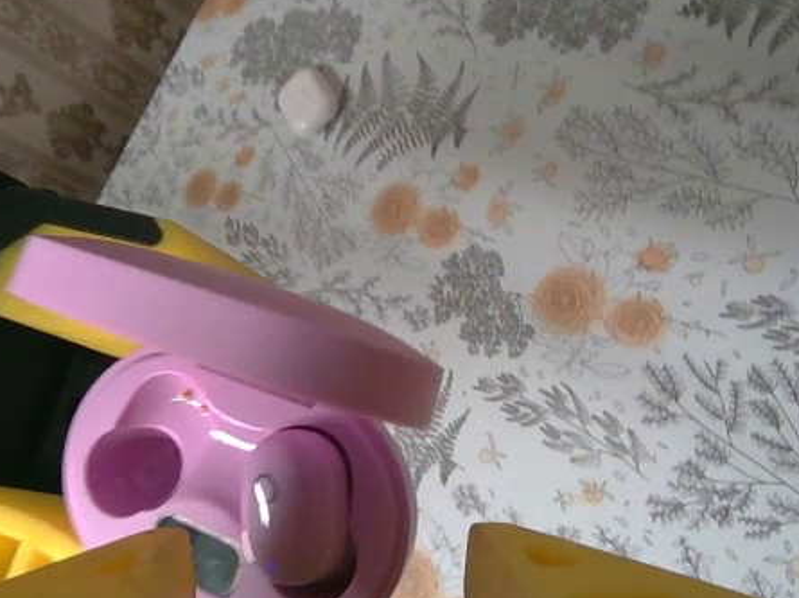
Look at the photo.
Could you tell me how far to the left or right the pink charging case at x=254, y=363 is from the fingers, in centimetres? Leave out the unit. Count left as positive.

+0.8

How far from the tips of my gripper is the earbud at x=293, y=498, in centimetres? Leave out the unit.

0.9

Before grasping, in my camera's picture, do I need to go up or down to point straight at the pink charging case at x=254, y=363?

up

